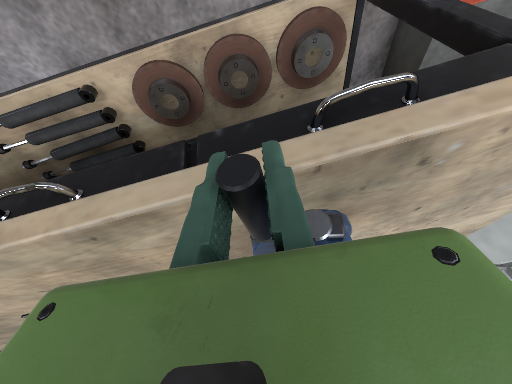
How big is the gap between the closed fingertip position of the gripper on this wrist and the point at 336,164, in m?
0.089

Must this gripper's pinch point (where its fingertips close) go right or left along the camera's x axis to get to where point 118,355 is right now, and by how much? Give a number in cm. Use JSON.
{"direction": "left", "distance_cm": 2.2}

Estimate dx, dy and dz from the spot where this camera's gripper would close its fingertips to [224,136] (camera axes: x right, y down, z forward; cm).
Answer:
(-4.2, -5.5, 16.3)

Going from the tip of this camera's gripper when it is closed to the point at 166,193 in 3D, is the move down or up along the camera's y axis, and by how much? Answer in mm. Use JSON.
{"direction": "down", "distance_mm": 31}

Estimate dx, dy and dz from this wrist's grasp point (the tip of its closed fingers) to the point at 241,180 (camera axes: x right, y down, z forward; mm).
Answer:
(0, 25, -56)

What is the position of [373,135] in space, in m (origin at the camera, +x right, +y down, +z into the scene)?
(0.104, -0.050, 0.177)

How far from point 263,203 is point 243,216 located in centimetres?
1.4

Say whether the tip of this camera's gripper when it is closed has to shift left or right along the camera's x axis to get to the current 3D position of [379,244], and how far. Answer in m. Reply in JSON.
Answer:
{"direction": "right", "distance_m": 0.033}

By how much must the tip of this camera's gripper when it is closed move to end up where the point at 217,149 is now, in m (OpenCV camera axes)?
(-0.051, -0.033, 0.150)

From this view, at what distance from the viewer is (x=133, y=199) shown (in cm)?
19.7

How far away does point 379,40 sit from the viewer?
0.926 m

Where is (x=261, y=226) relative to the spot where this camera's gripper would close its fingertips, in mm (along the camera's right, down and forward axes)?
(9, 50, -23)

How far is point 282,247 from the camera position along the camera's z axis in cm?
7.6

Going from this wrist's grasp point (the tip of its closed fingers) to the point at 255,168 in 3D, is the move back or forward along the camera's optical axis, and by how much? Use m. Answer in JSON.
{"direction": "back", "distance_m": 0.054}

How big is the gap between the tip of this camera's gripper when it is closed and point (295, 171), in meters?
0.058

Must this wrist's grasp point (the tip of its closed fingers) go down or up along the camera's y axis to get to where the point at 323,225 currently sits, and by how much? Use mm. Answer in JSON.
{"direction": "down", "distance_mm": 52}

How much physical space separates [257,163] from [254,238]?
0.069 m

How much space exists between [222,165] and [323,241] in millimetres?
87

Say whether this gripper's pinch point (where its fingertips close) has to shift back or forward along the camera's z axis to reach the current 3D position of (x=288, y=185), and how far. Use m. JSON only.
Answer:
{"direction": "back", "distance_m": 0.057}

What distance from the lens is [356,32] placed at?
26.70 inches
